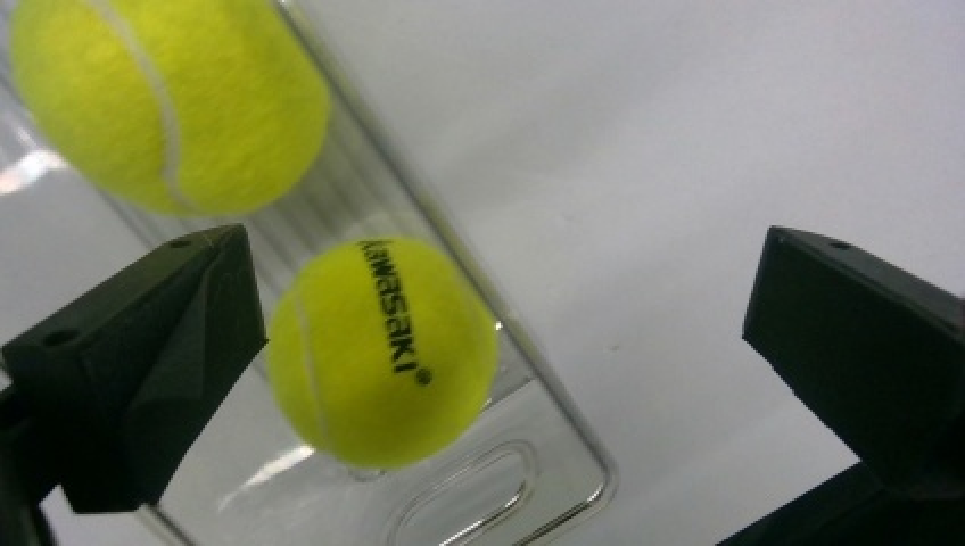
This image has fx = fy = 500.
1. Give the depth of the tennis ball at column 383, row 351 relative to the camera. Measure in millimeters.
119 millimeters
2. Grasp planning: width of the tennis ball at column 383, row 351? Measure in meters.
0.056 meters
